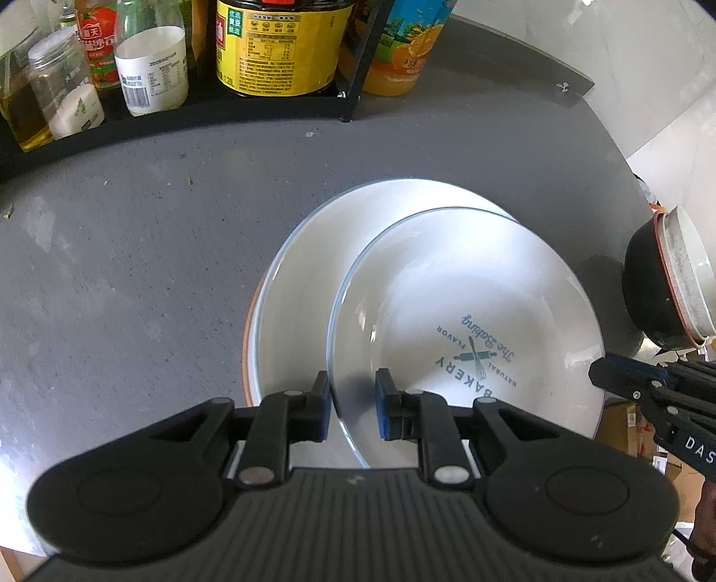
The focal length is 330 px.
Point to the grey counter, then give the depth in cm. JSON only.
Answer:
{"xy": [134, 269], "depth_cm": 17.8}

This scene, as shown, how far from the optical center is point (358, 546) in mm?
42

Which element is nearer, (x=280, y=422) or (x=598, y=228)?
(x=280, y=422)

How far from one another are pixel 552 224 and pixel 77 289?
0.41 metres

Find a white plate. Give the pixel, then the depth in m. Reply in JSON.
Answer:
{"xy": [313, 251], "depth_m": 0.157}

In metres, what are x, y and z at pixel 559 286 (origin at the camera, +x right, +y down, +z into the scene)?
(0.131, -0.007, 0.185)

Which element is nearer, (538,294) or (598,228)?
(538,294)

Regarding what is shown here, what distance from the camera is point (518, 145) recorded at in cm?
32.6

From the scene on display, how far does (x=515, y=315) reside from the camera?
0.19 meters

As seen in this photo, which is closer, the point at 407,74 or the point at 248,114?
the point at 248,114

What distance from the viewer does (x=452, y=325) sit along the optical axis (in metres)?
0.18

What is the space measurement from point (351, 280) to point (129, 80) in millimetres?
219

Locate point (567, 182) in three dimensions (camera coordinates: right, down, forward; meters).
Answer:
(0.264, -0.142, 0.334)

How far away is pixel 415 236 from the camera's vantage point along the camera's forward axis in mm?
173

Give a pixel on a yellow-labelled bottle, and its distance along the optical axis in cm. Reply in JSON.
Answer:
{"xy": [282, 45], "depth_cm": 17.1}

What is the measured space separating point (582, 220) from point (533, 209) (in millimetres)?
93

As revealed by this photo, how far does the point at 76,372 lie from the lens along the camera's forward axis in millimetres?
147

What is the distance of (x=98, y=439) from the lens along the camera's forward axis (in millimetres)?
140

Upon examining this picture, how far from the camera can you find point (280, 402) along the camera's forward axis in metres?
0.09

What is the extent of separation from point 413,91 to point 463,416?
0.33 meters

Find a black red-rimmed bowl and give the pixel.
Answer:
[662, 291]
